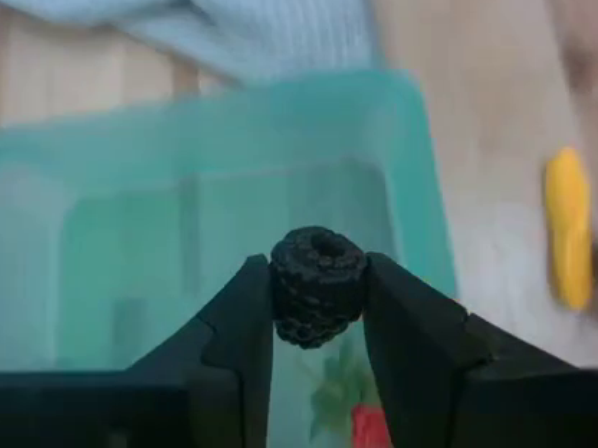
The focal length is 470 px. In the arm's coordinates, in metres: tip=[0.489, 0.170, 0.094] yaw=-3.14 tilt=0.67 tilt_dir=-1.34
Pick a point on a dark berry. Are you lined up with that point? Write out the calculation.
Dark berry: at (316, 273)
Spot straight below the gripper: (316, 271)
Error right in the image: about 0.001 m
Error up in the image: about -0.002 m
Image right, in the arm's axes = (cos(yaw), sin(yaw)) = (cos(-3.14), sin(-3.14)) = (-1.000, -0.002)
Image up, in the arm's axes = (-sin(yaw), cos(yaw)) = (0.002, -1.000)
Move = error right * image right + error up * image up = 0.001 * (-1.000, -0.002) + (-0.002) * (0.002, -1.000) = (-0.001, 0.002) m
Target = tip + move = (0.489, 0.170) + (-0.001, 0.002) = (0.488, 0.172) m
Distance to move = sqrt((-0.001)^2 + 0.002^2) = 0.002 m
Lined up (within 0.02 m)? 0.002 < 0.02, so yes
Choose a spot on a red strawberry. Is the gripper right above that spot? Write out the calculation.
Red strawberry: at (367, 424)
Spot straight below the gripper: (316, 271)
Error right in the image: about 0.011 m
Error up in the image: about -0.045 m
Image right, in the arm's axes = (cos(yaw), sin(yaw)) = (cos(-3.14), sin(-3.14)) = (-1.000, -0.002)
Image up, in the arm's axes = (-sin(yaw), cos(yaw)) = (0.002, -1.000)
Move = error right * image right + error up * image up = 0.011 * (-1.000, -0.002) + (-0.045) * (0.002, -1.000) = (-0.011, 0.045) m
Target = tip + move = (0.489, 0.170) + (-0.011, 0.045) = (0.478, 0.215) m
Distance to move = sqrt((-0.011)^2 + 0.045^2) = 0.046 m
Lined up (within 0.02 m)? 0.046 >= 0.02, so no
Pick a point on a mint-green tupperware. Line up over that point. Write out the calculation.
Mint-green tupperware: at (143, 234)
Spot straight below the gripper: (316, 271)
Error right in the image: about -0.094 m
Error up in the image: about 0.033 m
Image right, in the arm's axes = (cos(yaw), sin(yaw)) = (cos(-3.14), sin(-3.14)) = (-1.000, -0.002)
Image up, in the arm's axes = (-sin(yaw), cos(yaw)) = (0.002, -1.000)
Move = error right * image right + error up * image up = -0.094 * (-1.000, -0.002) + 0.033 * (0.002, -1.000) = (0.094, -0.033) m
Target = tip + move = (0.489, 0.170) + (0.094, -0.033) = (0.583, 0.137) m
Distance to move = sqrt(0.094^2 + (-0.033)^2) = 0.100 m
Lined up to begin with (within 0.02 m)? 0.100 >= 0.02, so no
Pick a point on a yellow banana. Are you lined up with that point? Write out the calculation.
Yellow banana: at (568, 224)
Spot straight below the gripper: (316, 271)
Error right in the image: about 0.095 m
Error up in the image: about 0.030 m
Image right, in the arm's axes = (cos(yaw), sin(yaw)) = (cos(-3.14), sin(-3.14)) = (-1.000, -0.002)
Image up, in the arm's axes = (-sin(yaw), cos(yaw)) = (0.002, -1.000)
Move = error right * image right + error up * image up = 0.095 * (-1.000, -0.002) + 0.030 * (0.002, -1.000) = (-0.095, -0.030) m
Target = tip + move = (0.489, 0.170) + (-0.095, -0.030) = (0.394, 0.140) m
Distance to move = sqrt((-0.095)^2 + (-0.030)^2) = 0.100 m
Lined up (within 0.02 m)? 0.100 >= 0.02, so no
